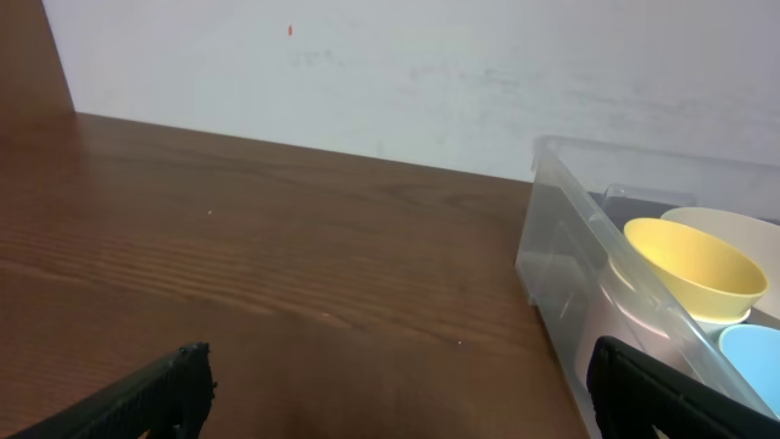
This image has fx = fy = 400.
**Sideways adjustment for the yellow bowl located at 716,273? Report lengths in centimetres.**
19.6 cm to the right, roughly.

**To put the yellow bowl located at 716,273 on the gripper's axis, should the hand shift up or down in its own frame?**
It's down in the gripper's frame.

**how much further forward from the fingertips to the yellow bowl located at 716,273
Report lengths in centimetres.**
Close to 12.8 cm.

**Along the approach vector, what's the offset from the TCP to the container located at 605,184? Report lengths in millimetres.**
About 289 mm along the axis.

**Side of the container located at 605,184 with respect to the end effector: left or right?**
Right, as far as I can tell.

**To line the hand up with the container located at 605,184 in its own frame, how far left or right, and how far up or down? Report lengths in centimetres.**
Go 20.7 cm to the right and 6.5 cm down.

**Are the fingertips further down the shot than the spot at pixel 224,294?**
Yes.

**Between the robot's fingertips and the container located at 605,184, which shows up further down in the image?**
In the image, the robot's fingertips appear further down.

